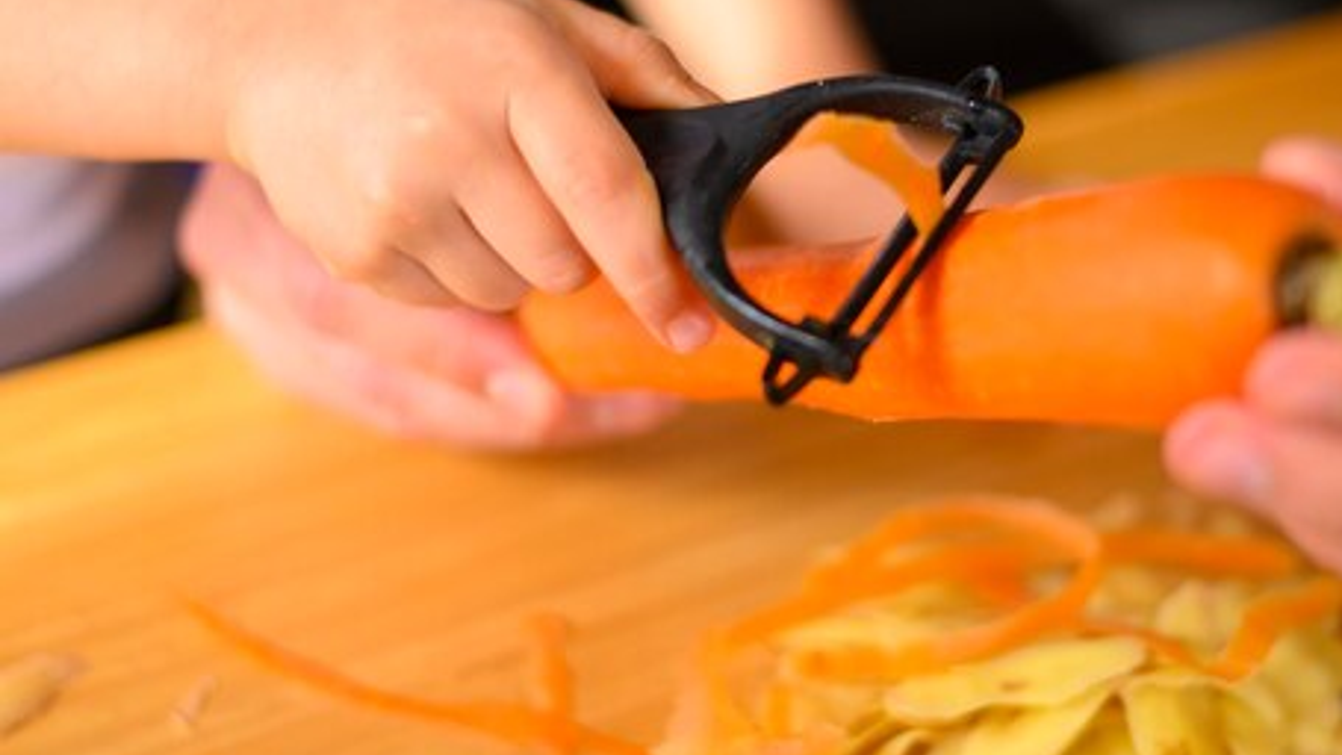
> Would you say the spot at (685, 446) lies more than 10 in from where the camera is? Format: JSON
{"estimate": true}
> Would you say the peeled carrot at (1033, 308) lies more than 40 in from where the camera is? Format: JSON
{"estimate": false}
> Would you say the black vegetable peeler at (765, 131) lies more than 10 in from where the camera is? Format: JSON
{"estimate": true}
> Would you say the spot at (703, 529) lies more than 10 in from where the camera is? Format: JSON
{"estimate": true}
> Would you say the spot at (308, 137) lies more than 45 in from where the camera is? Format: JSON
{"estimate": false}
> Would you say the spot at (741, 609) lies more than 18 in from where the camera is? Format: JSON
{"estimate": true}
